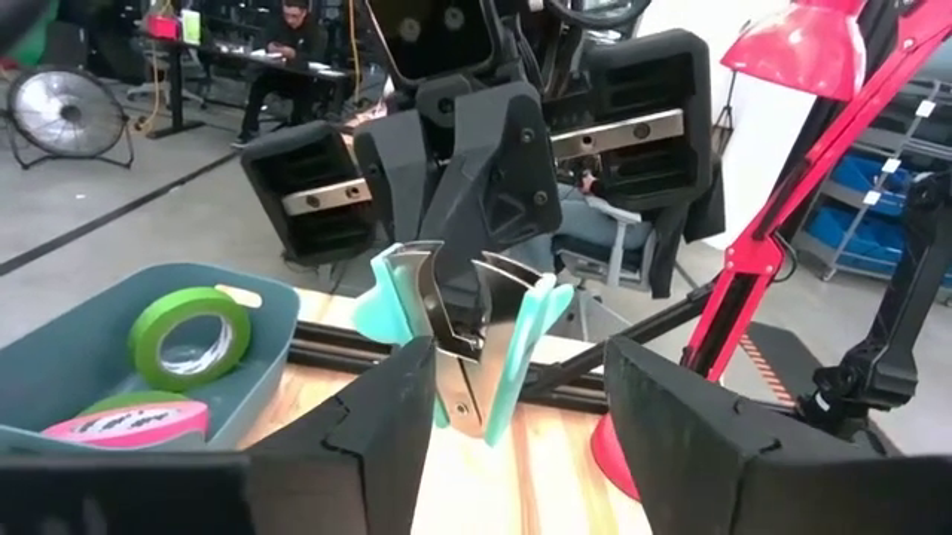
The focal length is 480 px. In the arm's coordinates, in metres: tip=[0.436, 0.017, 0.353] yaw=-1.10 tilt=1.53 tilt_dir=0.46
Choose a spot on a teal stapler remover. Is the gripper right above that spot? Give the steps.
Teal stapler remover: pixel (463, 342)
Where the gripper would land: (523, 356)
Error right in the image: about -0.013 m
Error up in the image: about 0.017 m
Image right, in the arm's axes = (cos(yaw), sin(yaw)) = (cos(-1.10), sin(-1.10)) = (0.454, -0.891)
Image up, in the arm's axes = (-sin(yaw), cos(yaw)) = (0.891, 0.454)
Move = error right * image right + error up * image up = -0.013 * (0.454, -0.891) + 0.017 * (0.891, 0.454) = (0.009, 0.019) m
Target = tip + move = (0.436, 0.017) + (0.009, 0.019) = (0.445, 0.036) m
Length of the move = sqrt(0.009^2 + 0.019^2) = 0.021 m
Lined up (within 0.02 m)? 0.021 >= 0.02, so no
